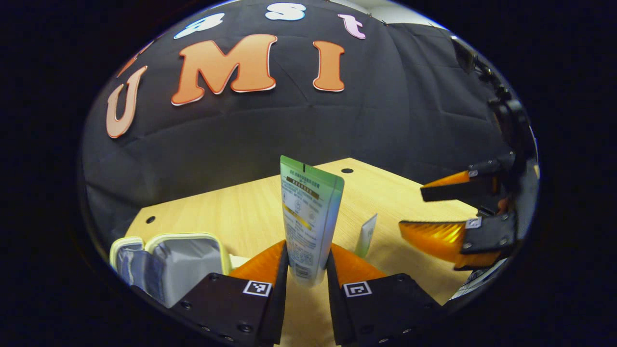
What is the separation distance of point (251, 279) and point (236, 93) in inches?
22.70

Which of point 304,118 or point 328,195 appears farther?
point 304,118

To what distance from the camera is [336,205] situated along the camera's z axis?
3.19 inches

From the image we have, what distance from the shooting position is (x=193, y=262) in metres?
0.22

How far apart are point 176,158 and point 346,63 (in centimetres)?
86.6

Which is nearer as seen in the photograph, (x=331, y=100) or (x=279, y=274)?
(x=279, y=274)

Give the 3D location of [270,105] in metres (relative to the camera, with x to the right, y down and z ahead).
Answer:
(-0.138, -0.302, 0.510)

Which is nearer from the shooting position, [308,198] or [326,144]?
[308,198]

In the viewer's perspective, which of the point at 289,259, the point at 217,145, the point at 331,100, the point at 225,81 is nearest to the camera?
the point at 289,259

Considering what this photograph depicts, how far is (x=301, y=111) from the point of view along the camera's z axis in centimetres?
58.2

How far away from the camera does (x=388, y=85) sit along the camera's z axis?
24.83 inches

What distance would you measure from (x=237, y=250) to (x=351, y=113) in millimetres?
760

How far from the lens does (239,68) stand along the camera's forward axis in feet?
1.22

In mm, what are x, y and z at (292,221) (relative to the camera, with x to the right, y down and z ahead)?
(-10, 34, 97)

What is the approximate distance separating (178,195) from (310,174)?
70.8 cm

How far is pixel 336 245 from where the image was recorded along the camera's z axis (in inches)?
5.11

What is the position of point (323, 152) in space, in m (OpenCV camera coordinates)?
(0.076, -0.128, 0.719)

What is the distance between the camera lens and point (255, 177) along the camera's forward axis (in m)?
0.63

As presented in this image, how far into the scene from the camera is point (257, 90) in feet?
1.49

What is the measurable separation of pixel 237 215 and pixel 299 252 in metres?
0.38

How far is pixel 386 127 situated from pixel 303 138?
18.69 inches

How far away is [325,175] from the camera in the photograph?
75 millimetres

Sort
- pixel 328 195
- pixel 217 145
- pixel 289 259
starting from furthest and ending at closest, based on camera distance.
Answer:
pixel 217 145 > pixel 289 259 > pixel 328 195
